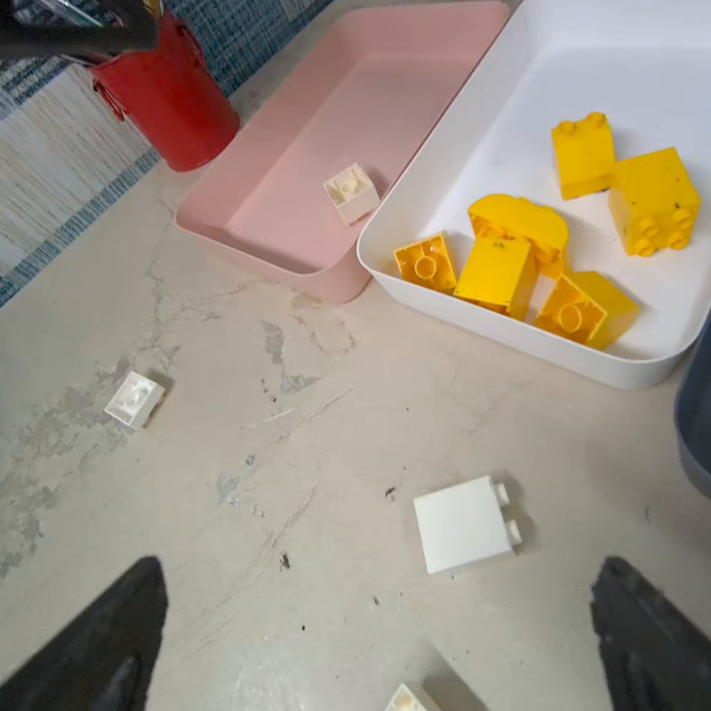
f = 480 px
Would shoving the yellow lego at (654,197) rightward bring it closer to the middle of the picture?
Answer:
no
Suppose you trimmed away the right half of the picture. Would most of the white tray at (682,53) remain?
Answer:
no
